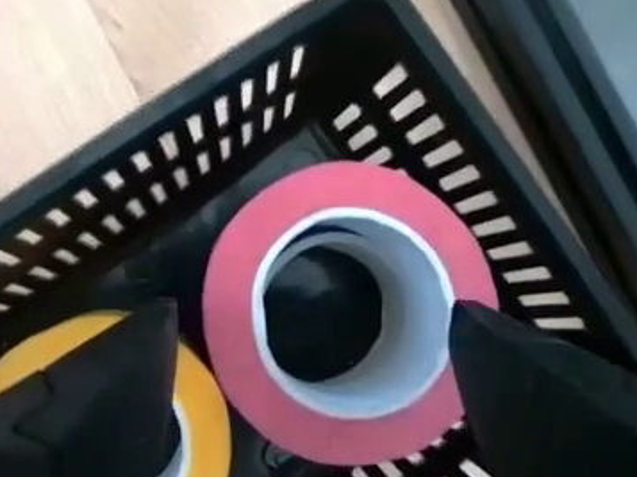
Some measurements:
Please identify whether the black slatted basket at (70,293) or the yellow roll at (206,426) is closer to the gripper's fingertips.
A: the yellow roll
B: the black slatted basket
A
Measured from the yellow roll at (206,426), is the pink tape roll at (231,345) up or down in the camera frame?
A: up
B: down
A
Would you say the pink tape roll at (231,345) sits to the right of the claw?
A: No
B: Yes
A
